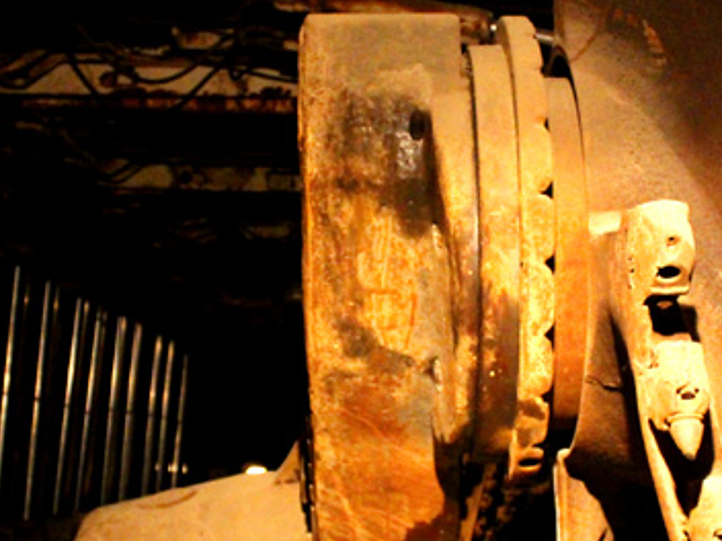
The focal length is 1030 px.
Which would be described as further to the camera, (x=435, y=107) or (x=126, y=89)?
(x=126, y=89)

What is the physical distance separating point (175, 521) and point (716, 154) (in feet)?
5.05

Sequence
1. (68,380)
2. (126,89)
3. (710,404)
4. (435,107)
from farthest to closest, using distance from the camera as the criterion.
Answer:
(68,380)
(126,89)
(435,107)
(710,404)

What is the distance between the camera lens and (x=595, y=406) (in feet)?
4.92

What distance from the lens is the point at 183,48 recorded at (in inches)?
168

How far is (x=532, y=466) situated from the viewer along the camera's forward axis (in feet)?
4.89

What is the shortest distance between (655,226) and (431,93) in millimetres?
465

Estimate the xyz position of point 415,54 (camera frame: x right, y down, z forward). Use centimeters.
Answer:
(9, -33, 162)

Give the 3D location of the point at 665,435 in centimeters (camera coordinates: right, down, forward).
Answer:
(38, 21, 125)

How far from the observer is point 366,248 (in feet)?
5.09

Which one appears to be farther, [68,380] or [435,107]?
[68,380]

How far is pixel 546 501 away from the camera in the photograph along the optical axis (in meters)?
2.98

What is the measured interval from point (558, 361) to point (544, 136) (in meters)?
0.33

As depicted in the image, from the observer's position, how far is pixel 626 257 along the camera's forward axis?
51.3 inches

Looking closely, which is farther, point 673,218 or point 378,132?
point 378,132

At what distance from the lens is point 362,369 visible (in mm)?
1560

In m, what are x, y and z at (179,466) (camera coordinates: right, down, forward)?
(-1.83, 1.99, 10.48)

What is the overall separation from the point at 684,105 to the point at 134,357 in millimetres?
7472

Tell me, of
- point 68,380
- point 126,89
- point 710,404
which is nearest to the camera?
point 710,404

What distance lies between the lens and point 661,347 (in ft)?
4.07

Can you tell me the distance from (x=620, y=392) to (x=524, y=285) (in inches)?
9.0

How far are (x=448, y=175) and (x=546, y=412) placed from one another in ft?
1.21

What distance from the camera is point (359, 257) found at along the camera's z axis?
1550mm
